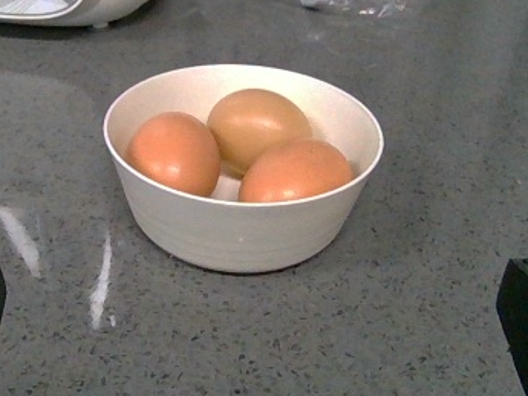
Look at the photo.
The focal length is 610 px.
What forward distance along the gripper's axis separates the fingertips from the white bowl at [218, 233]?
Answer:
104 millimetres.
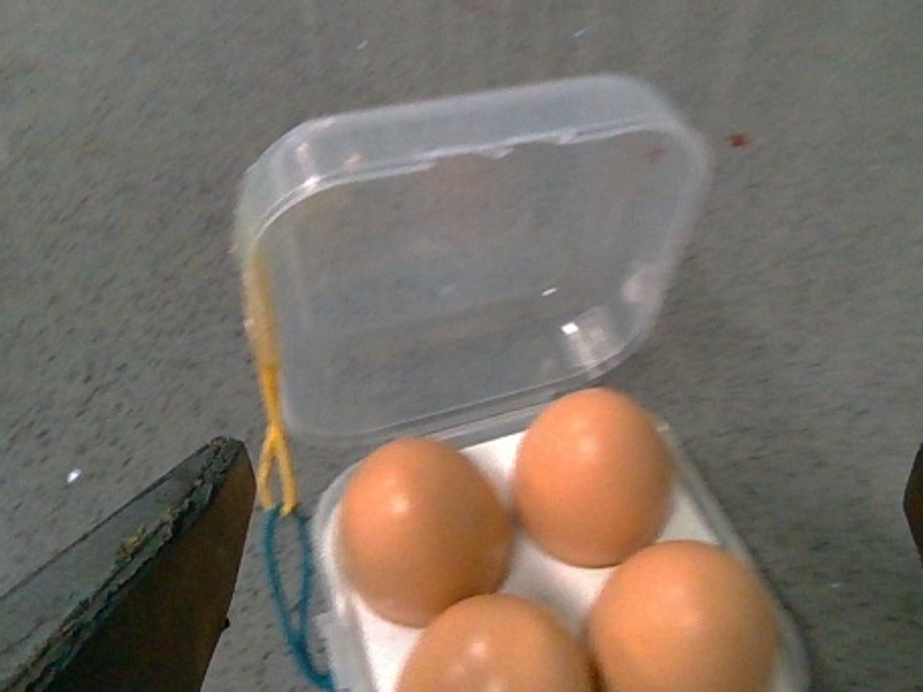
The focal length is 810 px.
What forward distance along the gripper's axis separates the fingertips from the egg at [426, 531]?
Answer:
55 millimetres.
